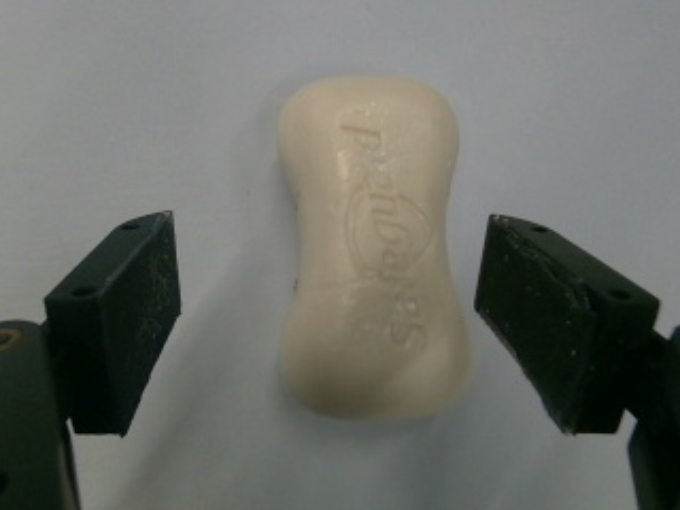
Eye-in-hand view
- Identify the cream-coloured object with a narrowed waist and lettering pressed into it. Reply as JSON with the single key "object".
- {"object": "bar of soap"}
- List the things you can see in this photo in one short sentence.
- A bar of soap and the two dark jaws of a gripper are in view against a plain pale surface.
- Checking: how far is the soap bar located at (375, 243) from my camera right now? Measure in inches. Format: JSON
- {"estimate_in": 4.6}
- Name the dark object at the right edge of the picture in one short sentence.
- It is one of the gripper's jaws.
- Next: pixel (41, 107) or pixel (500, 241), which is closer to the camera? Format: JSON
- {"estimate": "pixel (500, 241)"}
